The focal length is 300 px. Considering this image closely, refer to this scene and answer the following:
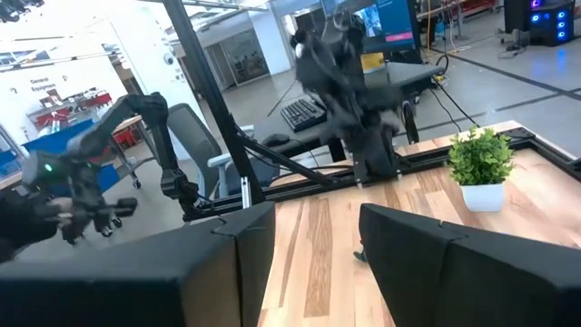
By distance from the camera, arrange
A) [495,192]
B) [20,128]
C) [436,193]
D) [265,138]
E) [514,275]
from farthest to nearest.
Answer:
[20,128] → [265,138] → [436,193] → [495,192] → [514,275]

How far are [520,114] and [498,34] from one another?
3.106 metres

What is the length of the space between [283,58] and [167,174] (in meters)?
4.599

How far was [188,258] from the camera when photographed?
45mm

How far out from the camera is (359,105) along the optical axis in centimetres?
49.2

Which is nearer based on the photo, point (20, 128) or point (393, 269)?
point (393, 269)

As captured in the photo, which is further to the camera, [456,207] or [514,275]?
[456,207]

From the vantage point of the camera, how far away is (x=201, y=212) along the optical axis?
3.154ft

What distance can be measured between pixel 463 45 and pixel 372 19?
5.082 metres

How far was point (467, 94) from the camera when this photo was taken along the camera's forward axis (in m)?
3.414

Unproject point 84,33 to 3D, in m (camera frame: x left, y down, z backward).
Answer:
(2.875, -1.844, -4.086)

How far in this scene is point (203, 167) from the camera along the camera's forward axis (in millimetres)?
1791

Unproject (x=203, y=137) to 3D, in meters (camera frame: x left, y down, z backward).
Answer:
(0.600, -0.191, -2.038)

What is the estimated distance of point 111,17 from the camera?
3.510m

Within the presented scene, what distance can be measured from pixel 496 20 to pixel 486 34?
0.272 m

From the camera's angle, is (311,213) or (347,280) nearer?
(347,280)

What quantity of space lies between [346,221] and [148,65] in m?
3.930

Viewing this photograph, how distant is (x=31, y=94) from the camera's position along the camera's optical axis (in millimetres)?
3728

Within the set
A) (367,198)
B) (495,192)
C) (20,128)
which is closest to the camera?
(495,192)

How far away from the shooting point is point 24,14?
366.2 centimetres

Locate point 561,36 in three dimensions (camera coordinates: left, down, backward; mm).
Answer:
(-3441, -1632, -3735)

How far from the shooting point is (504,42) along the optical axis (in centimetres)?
459.5

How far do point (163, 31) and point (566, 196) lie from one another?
14.307 ft
